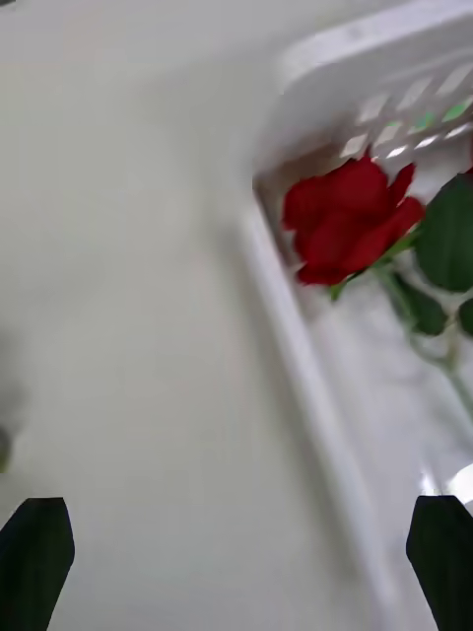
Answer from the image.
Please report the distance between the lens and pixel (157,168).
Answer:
The z-distance from the camera to pixel (157,168) is 28.5 cm.
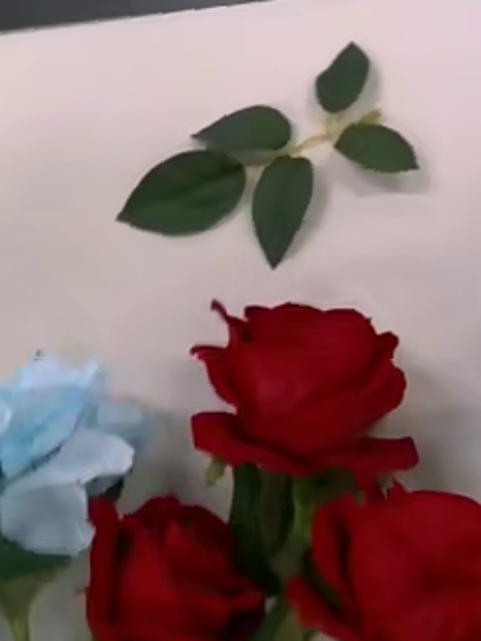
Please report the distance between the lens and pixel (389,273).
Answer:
The z-distance from the camera to pixel (389,273) is 37.9 cm.
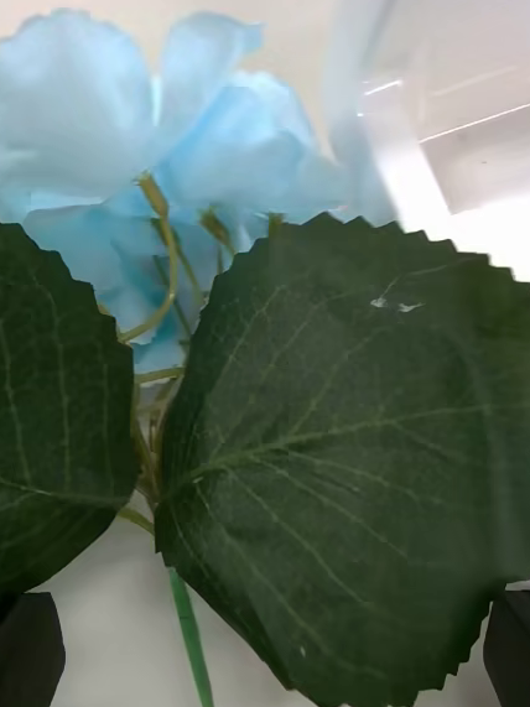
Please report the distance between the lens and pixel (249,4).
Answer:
The z-distance from the camera to pixel (249,4) is 17.5 cm.
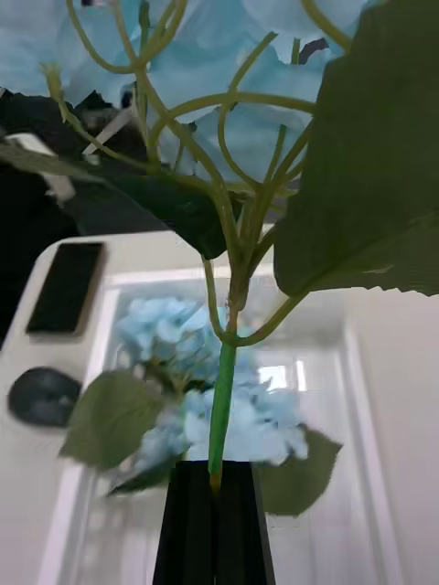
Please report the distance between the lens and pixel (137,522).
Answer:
The z-distance from the camera to pixel (137,522) is 36.1 cm.
